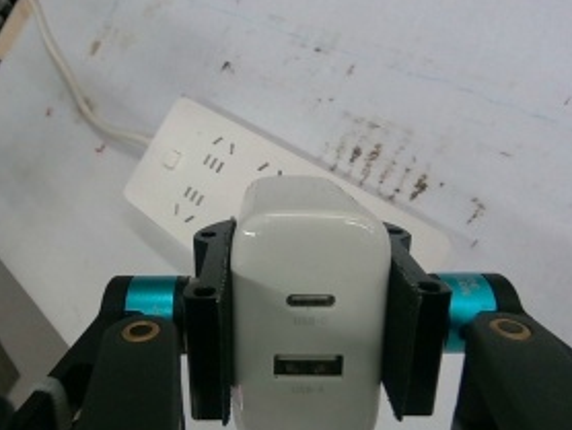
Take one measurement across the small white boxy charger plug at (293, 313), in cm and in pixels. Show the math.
Actual size ≈ 2.8 cm
Edges: (235, 313), (383, 313)
Apparent size = 383 - 235 = 148 px
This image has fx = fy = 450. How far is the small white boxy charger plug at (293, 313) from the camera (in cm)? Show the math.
Depth = focal length * actual size / apparent size = 450 * 2.8 / 148 = 8.5 cm
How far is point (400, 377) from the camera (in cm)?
8.4
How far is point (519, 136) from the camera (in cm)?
23.9
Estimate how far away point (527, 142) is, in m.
0.236
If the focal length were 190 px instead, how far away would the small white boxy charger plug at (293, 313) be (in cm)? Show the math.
Depth = focal length * actual size / apparent size = 190 * 2.8 / 148 = 3.6 cm
